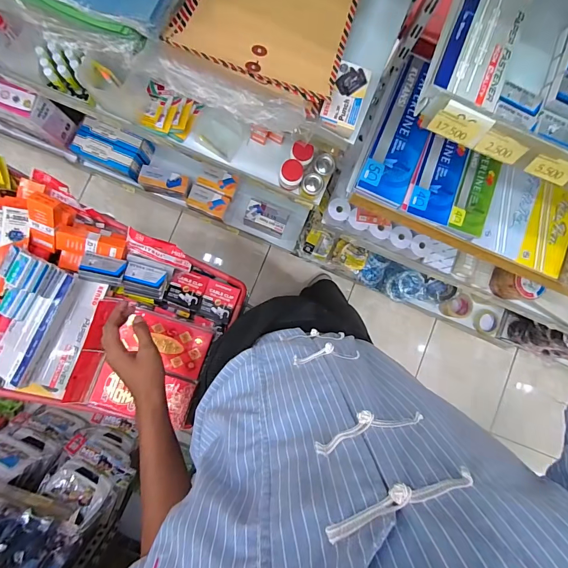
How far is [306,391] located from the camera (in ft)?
1.11

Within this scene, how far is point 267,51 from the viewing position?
0.52 metres

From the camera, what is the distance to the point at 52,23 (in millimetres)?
491

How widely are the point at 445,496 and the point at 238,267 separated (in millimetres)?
1340

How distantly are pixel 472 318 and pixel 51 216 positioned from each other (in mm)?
1492

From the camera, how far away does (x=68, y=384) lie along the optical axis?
0.60 meters

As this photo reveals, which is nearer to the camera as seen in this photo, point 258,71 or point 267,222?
point 258,71

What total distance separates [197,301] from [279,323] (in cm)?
22.4

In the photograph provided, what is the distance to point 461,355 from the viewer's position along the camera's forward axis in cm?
158.1

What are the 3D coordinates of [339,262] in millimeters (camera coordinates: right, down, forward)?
(211, -83, 1285)

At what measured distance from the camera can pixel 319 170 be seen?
89.0 cm

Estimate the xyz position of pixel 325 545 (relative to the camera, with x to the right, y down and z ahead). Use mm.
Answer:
(24, 149, 193)

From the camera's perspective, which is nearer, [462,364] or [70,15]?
[70,15]

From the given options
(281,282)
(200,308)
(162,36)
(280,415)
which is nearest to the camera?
(280,415)

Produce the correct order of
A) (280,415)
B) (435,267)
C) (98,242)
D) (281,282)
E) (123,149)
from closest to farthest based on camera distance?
(280,415) → (98,242) → (435,267) → (123,149) → (281,282)

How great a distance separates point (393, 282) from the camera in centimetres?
131.1

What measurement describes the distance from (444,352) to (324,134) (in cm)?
135.5

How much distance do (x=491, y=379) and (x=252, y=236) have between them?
1309 millimetres

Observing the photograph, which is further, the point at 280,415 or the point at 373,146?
the point at 373,146

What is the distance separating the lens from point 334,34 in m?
0.56

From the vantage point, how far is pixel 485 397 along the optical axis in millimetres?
1624

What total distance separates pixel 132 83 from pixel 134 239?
500mm

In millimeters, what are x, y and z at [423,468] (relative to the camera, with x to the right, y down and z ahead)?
(90, 119, 218)
